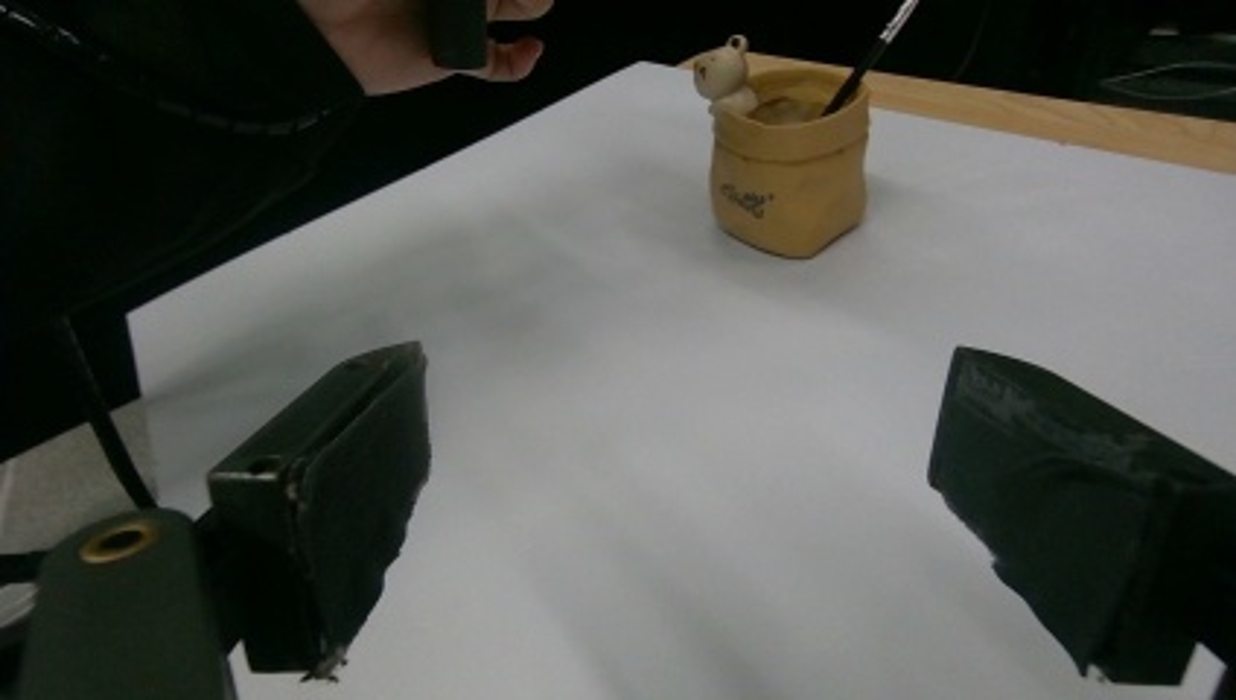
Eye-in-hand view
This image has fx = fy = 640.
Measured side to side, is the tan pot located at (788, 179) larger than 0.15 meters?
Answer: no
